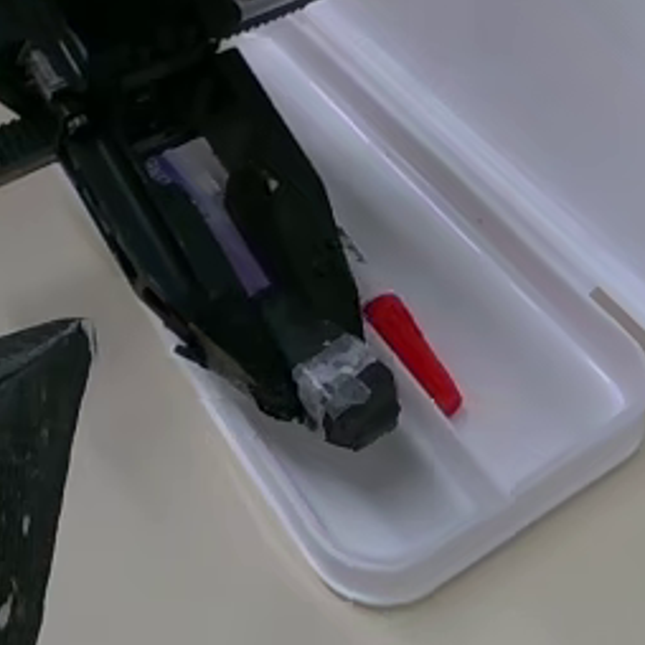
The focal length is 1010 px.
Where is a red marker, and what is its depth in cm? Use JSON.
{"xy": [389, 318], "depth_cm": 24.2}
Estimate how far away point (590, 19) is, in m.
0.237
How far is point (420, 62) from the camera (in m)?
0.295
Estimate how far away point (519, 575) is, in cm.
21.9
